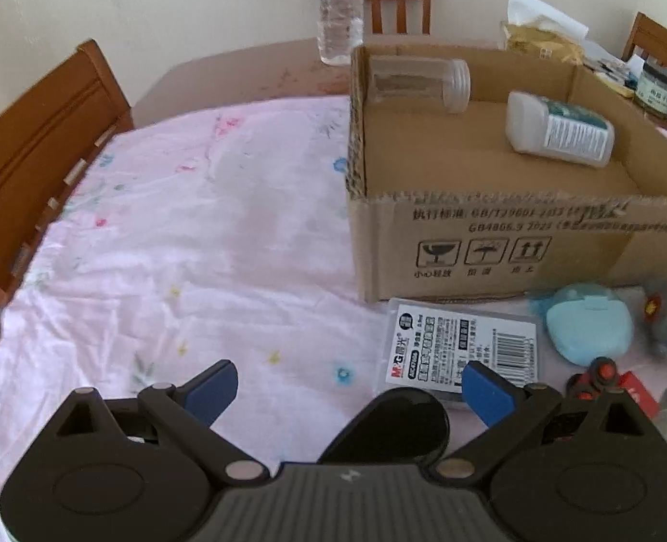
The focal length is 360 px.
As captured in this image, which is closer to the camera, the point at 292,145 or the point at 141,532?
the point at 141,532

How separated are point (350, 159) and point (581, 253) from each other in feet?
0.42

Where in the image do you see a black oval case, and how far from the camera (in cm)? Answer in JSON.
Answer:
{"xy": [393, 430], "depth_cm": 13.0}

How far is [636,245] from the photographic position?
0.482 ft

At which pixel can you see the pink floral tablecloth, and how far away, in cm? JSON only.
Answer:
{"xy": [185, 244], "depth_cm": 23.4}

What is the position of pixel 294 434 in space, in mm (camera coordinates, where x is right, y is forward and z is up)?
(-19, 156, -77)

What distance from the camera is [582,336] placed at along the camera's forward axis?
5.93 inches

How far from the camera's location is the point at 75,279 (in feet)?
0.75

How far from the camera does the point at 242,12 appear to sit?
3.131 ft

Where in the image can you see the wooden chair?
[31, 157]

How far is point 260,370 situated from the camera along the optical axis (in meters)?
0.18

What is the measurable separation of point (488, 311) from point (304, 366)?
0.10 meters

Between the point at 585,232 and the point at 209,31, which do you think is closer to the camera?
the point at 585,232

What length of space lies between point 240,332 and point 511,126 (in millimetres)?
254

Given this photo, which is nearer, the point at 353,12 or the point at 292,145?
the point at 292,145

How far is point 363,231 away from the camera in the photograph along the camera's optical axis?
0.15m

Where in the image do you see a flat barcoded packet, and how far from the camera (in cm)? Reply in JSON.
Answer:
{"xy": [460, 348], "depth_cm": 16.6}

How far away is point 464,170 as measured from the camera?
24.1cm

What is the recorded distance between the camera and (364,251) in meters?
0.16

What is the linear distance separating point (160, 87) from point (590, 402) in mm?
636

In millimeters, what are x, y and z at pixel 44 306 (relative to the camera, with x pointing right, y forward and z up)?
(-228, 213, -26)
